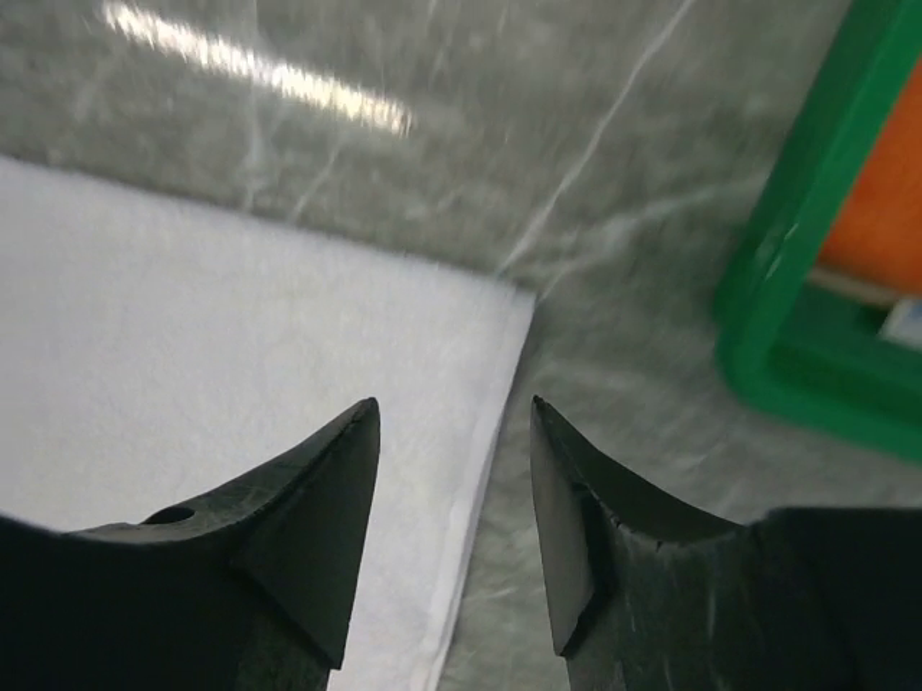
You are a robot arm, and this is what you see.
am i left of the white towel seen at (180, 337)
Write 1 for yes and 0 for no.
0

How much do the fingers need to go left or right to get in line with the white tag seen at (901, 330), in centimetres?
right by 17.1 centimetres

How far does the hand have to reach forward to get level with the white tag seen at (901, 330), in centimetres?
6.3 centimetres

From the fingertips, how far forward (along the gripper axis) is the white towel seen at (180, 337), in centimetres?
6.9 centimetres

